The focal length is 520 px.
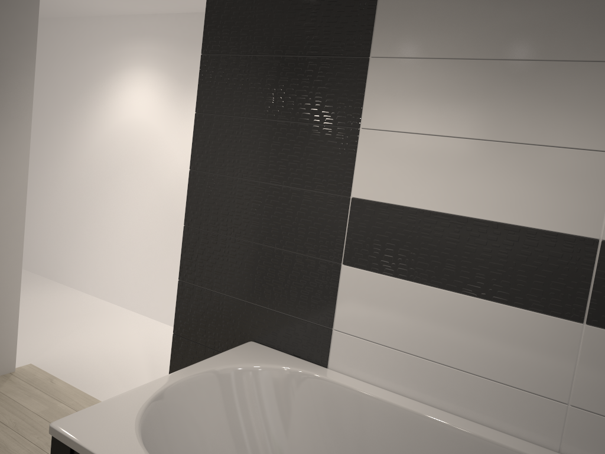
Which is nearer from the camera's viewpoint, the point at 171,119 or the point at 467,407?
the point at 467,407

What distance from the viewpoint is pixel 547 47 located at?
1740mm

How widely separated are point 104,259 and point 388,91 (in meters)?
3.57

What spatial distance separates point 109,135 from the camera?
467 cm

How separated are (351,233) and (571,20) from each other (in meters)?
1.07

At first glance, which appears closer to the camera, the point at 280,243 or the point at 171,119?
the point at 280,243

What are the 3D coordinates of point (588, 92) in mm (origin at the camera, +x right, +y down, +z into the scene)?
(920, -377, 1682)

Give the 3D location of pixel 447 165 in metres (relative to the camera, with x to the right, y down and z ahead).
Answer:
(0.53, -0.16, 1.93)

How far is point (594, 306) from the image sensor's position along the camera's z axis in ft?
5.56

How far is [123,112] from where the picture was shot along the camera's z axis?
456 centimetres

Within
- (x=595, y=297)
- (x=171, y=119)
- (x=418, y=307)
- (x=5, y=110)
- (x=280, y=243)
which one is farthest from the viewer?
(x=171, y=119)

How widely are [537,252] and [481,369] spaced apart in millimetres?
470

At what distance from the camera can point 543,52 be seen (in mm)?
1746

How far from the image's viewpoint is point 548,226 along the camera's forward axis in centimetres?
176

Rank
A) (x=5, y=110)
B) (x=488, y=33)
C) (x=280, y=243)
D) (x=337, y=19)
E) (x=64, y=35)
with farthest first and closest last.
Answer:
(x=64, y=35)
(x=5, y=110)
(x=280, y=243)
(x=337, y=19)
(x=488, y=33)

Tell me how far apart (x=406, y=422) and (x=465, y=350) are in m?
0.35

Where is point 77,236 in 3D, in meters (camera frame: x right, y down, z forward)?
(-2.13, 0.25, 4.95)

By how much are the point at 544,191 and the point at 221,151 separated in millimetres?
1409

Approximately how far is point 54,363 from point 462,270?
2794 millimetres

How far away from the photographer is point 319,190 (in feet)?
7.24

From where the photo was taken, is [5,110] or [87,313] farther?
[87,313]

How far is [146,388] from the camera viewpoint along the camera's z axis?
1.84 m

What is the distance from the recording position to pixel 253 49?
7.75ft
